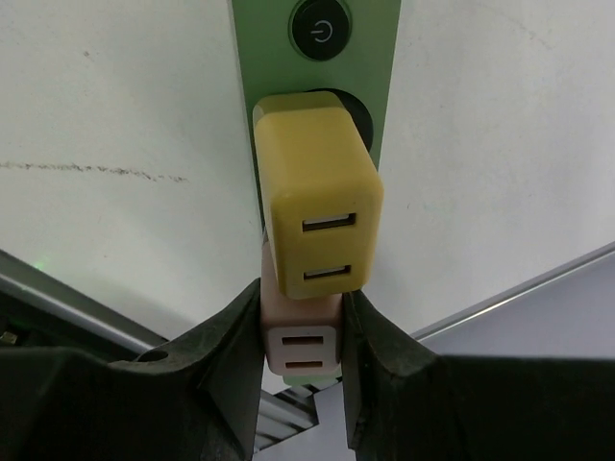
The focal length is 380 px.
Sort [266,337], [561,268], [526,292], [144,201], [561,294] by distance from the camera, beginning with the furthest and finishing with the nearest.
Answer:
[561,294]
[526,292]
[561,268]
[144,201]
[266,337]

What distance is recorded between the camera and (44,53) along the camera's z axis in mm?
114

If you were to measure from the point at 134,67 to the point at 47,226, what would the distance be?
84 millimetres

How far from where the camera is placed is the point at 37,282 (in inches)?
6.97

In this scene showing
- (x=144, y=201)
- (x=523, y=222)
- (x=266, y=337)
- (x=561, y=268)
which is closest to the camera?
(x=266, y=337)

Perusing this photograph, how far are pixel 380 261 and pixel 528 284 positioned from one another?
0.505 ft

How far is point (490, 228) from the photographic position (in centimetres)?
23.0

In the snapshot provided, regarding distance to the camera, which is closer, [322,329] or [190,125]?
[322,329]

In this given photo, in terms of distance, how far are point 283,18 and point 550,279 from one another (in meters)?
0.31

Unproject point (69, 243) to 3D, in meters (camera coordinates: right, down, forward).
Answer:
(-0.110, 0.007, 0.167)

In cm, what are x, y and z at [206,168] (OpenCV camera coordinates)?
(-4.5, -2.5, 15.5)

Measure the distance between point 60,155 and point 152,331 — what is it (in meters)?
0.13

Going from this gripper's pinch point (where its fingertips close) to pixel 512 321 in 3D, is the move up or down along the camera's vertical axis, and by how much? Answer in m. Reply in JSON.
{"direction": "down", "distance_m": 0.067}

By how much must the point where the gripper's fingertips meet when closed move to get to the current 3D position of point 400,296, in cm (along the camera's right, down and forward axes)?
(6.5, 2.9, 11.4)

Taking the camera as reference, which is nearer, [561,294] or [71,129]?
[71,129]

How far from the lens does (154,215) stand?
0.546 ft

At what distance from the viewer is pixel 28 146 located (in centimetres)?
13.3

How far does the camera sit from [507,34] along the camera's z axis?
14.2 centimetres

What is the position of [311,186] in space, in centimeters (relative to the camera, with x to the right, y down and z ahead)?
(-0.1, -0.9, 7.9)

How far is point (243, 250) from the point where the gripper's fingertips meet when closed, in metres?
0.06

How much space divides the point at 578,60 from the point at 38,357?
0.20 meters

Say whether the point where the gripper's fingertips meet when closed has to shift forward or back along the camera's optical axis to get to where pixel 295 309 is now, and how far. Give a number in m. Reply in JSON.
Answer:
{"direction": "back", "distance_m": 0.053}

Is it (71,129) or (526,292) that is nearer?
(71,129)

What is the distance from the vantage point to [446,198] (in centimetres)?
20.2

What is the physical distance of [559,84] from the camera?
0.16 meters

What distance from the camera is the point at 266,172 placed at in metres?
0.09

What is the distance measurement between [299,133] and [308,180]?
0.02 metres
